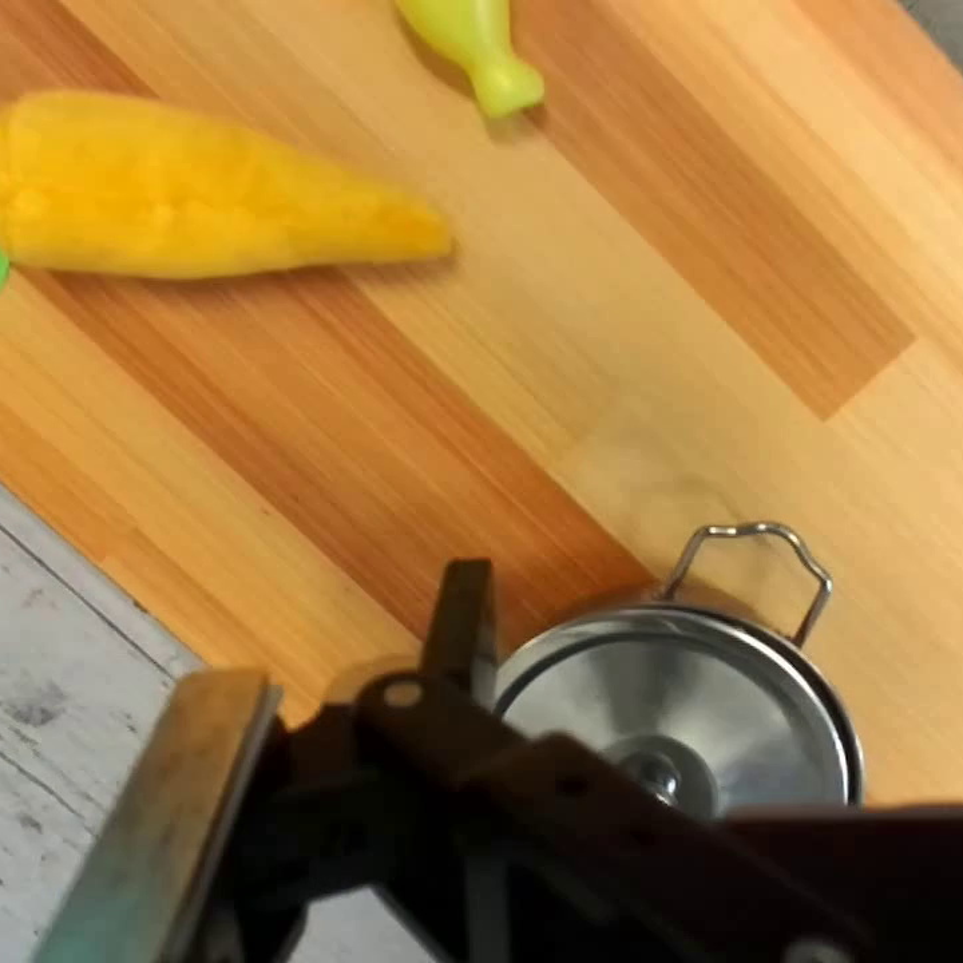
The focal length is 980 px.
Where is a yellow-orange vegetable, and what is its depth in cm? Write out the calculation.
Position in the image: (131, 185)
Edges: (206, 276), (220, 120)
Size in the image = √((220 − 206)² + (276 − 120)²) = 157 px
Real size ≈ 3.6 cm
Distance = focal length × real size ÷ size in the image = 980 × 3.6 ÷ 157 = 22.5 cm
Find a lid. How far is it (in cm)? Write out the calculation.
Position in the image: (684, 690)
Edges: (545, 632), (859, 785)
Size in the image = √((859 − 545)² + (785 − 632)²) = 349 px
Real size ≈ 8.7 cm
Distance = focal length × real size ÷ size in the image = 980 × 8.7 ÷ 349 = 24.4 cm
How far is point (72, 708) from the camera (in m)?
0.231
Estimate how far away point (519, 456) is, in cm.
26.3
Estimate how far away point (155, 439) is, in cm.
26.9
